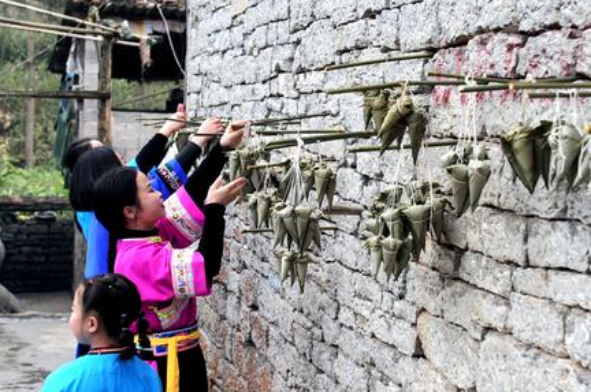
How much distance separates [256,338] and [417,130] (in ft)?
8.08

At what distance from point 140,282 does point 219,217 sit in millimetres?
416

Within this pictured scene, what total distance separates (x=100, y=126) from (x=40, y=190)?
8.94m

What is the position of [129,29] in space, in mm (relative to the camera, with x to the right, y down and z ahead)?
(-1795, -1805, 10724)

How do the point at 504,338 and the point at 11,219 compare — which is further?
the point at 11,219

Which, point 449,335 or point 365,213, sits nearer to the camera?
point 449,335

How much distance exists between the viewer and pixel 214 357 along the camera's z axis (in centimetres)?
596

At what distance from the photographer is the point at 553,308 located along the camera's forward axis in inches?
96.7

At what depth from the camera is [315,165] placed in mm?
3536

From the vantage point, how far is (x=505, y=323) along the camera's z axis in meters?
2.67

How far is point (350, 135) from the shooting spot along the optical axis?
3.08 metres

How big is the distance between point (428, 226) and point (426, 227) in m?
0.05

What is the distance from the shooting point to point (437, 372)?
3.07 m

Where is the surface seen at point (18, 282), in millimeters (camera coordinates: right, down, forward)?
(-4389, 1364, 15915)

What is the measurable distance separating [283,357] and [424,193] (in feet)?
5.86

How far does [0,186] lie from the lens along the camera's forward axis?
16316 millimetres

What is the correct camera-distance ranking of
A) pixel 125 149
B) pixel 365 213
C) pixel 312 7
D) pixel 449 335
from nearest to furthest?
pixel 449 335 → pixel 365 213 → pixel 312 7 → pixel 125 149

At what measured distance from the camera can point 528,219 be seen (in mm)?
2566

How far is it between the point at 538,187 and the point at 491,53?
482 mm

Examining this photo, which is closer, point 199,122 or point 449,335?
point 449,335

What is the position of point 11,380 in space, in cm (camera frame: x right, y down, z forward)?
(-215, 140, 762)

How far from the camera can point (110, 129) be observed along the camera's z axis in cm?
1053

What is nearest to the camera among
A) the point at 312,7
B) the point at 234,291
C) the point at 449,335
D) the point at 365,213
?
the point at 449,335
